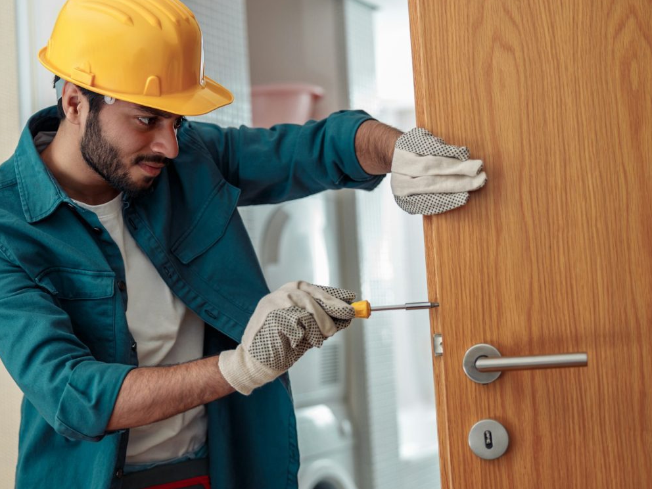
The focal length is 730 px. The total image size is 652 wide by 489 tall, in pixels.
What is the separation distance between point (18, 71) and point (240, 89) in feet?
2.78

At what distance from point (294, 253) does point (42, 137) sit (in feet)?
4.51

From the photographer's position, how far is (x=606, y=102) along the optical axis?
1.05 meters

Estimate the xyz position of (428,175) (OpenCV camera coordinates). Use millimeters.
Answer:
(146, -99, 1046)

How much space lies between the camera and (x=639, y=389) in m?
1.03

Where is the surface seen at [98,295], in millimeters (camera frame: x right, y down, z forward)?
(-382, 85, 1228)

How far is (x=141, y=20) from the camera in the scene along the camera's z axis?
1.22 meters

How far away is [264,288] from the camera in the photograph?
4.52 ft

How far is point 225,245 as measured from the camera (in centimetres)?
137

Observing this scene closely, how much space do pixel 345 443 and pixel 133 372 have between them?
6.42ft

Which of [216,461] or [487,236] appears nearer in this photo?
[487,236]

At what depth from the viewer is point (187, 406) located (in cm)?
111

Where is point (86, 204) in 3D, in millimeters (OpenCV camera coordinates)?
(-444, -75, 1358)

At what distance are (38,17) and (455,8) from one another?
3.09 feet

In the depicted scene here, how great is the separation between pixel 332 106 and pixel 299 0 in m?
0.50

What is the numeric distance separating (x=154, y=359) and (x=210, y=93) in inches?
19.4

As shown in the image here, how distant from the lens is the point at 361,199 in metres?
3.08

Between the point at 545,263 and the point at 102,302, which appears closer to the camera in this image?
the point at 545,263

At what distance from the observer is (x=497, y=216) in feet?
3.43

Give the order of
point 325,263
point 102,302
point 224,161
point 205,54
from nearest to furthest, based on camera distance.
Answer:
point 102,302
point 224,161
point 205,54
point 325,263

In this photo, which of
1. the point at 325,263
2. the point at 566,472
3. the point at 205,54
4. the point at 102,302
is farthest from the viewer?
the point at 325,263

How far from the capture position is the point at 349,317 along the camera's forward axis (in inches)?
42.6

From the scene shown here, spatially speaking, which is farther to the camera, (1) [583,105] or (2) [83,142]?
(2) [83,142]
